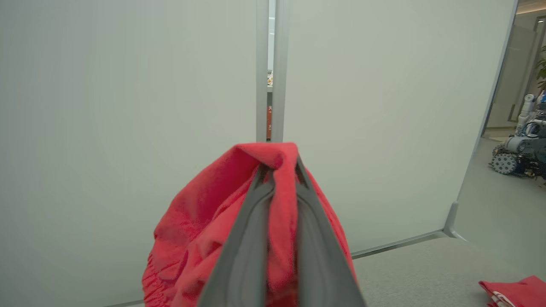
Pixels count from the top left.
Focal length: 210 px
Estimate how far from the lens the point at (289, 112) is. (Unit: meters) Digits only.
0.617

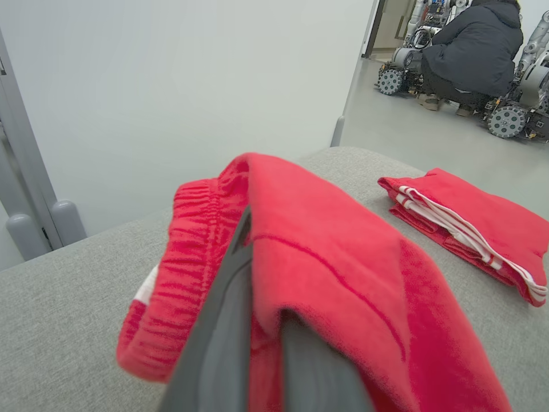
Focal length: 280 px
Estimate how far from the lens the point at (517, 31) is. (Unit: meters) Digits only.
1.817

